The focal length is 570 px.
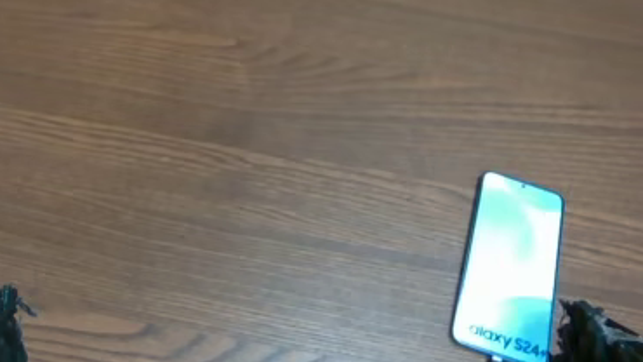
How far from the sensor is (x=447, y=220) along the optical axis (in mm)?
500

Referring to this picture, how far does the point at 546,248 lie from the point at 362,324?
0.569ft

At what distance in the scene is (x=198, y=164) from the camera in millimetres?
492

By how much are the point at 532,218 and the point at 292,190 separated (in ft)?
0.690

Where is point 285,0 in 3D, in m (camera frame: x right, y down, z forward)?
(-0.038, -0.192, 0.590)

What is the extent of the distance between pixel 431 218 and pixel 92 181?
292mm

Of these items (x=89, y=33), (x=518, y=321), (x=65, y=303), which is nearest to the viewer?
(x=65, y=303)

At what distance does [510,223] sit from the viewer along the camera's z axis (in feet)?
1.634

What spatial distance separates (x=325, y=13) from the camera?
0.590 metres

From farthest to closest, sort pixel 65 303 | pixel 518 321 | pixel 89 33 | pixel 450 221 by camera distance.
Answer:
1. pixel 89 33
2. pixel 450 221
3. pixel 518 321
4. pixel 65 303

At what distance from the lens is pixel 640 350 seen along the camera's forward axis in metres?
0.080

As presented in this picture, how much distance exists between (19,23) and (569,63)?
566 mm

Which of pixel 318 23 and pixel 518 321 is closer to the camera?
pixel 518 321

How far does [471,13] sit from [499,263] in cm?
28.8

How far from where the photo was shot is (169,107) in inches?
20.18

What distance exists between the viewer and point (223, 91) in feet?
1.734

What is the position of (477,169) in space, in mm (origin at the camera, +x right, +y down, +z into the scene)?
(143, -11, 527)

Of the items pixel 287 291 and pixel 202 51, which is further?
pixel 202 51

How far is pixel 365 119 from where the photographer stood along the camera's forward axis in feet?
1.757

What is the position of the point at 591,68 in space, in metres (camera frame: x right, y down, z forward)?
(0.287, -0.120, 0.602)

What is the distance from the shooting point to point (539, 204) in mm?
510

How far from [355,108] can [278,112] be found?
73 mm

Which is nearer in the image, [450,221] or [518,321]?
[518,321]
